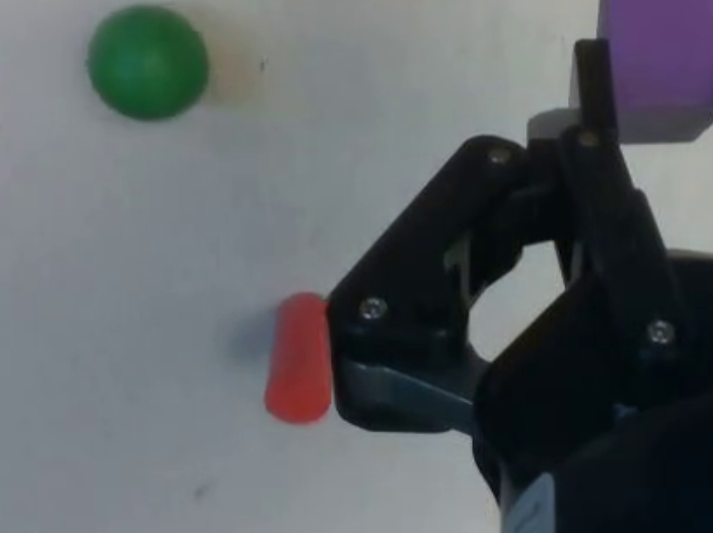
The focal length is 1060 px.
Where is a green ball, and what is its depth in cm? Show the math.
Position in the image: (147, 54)
Endpoints: (148, 6), (148, 119)
Apparent span = 119 − 6 = 113 px
Actual span ≈ 4.2 cm
Distance = focal length × actual span / apparent span = 1060 × 4.2 / 113 = 39.4 cm
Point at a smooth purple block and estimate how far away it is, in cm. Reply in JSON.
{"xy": [665, 18], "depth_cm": 20.9}
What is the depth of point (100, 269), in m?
0.488
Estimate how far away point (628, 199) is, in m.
0.160
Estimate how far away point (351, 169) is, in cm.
47.3
